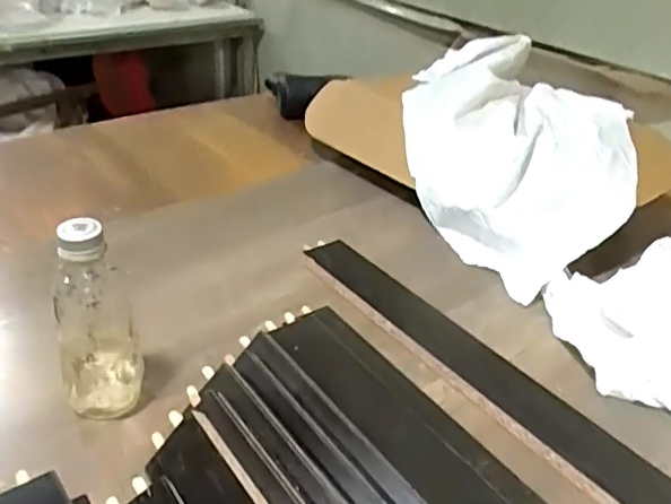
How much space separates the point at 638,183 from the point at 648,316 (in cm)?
18.9

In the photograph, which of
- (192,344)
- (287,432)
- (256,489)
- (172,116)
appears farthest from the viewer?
(172,116)

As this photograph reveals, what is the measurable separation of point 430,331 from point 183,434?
0.266m

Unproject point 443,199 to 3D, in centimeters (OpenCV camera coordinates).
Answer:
(12.5, -6.1, 73.8)

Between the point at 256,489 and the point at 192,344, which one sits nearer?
the point at 256,489

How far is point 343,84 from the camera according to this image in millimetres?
882

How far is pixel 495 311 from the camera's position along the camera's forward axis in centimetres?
65.7

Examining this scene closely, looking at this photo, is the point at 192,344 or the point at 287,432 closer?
the point at 287,432

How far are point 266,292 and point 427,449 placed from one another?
262mm

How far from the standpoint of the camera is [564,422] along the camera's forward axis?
51.5 cm

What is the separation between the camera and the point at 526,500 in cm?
45.0

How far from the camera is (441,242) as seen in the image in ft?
2.474

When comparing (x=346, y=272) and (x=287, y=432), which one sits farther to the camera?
(x=346, y=272)

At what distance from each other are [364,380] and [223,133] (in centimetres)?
66.1

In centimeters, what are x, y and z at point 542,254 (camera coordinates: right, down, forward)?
(22.4, 0.3, 68.4)

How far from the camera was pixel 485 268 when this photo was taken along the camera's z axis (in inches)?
28.32

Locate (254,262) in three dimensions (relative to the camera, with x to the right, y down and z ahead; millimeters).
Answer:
(-90, 12, 705)

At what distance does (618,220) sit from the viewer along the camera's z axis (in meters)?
0.685

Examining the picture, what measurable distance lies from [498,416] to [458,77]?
1.689 ft

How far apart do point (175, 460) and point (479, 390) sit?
10.27 inches

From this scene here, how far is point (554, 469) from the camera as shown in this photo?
1.582 feet

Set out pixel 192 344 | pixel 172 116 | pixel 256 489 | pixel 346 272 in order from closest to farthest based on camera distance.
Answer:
pixel 256 489 < pixel 192 344 < pixel 346 272 < pixel 172 116

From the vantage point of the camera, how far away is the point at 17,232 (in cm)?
109.1
